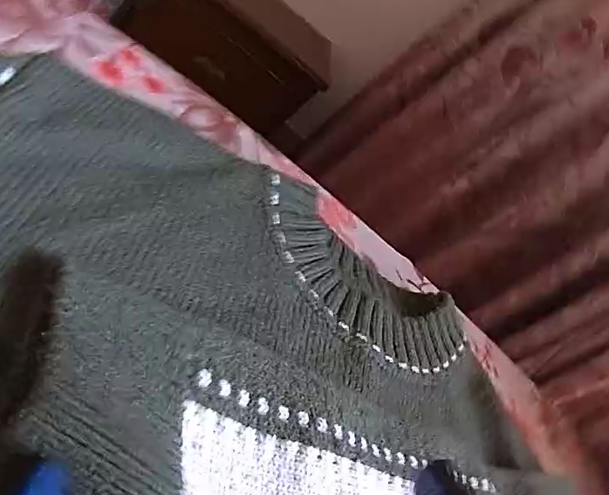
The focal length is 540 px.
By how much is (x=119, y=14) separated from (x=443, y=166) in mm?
837

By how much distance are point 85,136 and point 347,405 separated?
136 millimetres

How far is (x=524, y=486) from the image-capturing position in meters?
0.262

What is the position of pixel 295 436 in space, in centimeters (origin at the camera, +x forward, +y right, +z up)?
(16.2, -0.2, -5.9)

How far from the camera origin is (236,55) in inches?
46.11

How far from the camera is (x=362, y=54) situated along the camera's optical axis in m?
1.476

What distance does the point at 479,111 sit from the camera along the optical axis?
99.2cm

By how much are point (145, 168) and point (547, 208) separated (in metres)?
0.637

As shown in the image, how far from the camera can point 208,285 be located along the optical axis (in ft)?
0.598

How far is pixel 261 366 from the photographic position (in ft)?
0.561

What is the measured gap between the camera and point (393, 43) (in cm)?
144.6

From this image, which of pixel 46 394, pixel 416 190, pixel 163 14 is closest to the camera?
pixel 46 394

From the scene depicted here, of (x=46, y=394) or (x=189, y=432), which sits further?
(x=189, y=432)

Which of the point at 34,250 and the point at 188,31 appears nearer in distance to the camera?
the point at 34,250

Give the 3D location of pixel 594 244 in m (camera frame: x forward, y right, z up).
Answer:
(0.578, 0.349, 0.013)

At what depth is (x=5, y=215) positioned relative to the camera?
13.1cm

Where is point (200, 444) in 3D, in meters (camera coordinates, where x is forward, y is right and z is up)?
(0.134, -0.027, -0.052)

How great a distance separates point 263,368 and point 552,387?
0.419 meters

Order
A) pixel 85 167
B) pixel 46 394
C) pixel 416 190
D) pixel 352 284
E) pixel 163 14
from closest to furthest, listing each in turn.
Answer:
pixel 46 394 → pixel 85 167 → pixel 352 284 → pixel 416 190 → pixel 163 14

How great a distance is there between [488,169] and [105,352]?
0.820 m

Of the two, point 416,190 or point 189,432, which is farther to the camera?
point 416,190

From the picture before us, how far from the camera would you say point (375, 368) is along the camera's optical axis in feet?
0.764

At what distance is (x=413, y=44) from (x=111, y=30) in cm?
127.1
